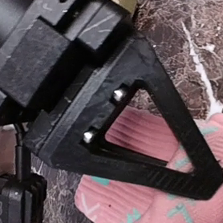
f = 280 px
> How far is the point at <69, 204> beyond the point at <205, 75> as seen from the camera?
Roughly 58mm
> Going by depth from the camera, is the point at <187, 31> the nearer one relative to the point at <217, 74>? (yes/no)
No
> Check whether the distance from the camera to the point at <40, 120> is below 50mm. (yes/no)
No
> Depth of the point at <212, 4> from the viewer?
Roughly 214mm
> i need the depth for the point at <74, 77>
Roughly 107mm
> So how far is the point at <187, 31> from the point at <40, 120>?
Roughly 163mm
